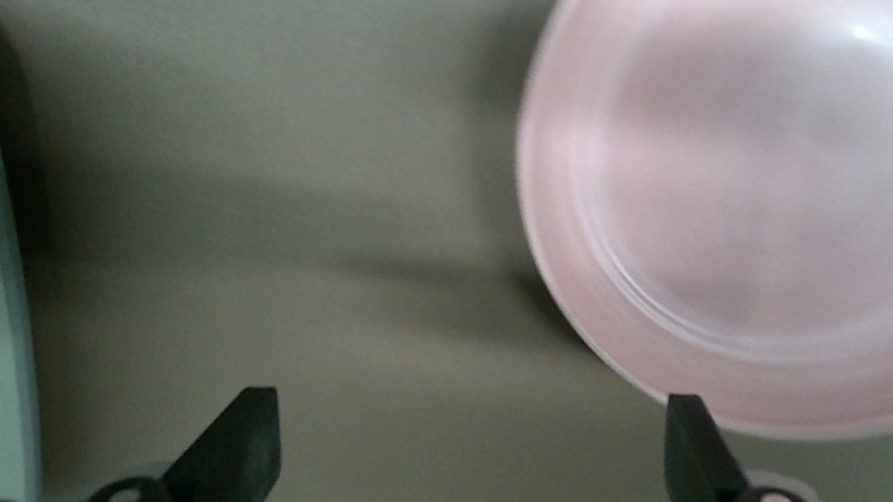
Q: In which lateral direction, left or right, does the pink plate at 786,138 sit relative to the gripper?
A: right
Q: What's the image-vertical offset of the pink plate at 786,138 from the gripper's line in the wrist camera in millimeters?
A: 71 up
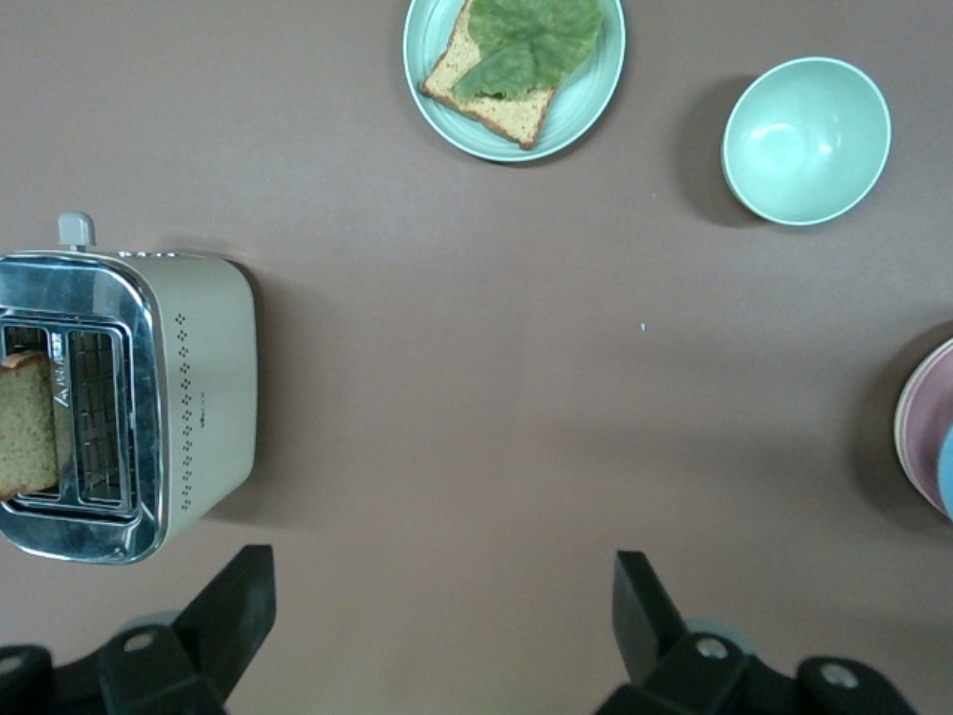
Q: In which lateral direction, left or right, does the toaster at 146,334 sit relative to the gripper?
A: left
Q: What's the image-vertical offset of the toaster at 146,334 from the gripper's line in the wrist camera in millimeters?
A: 61 up
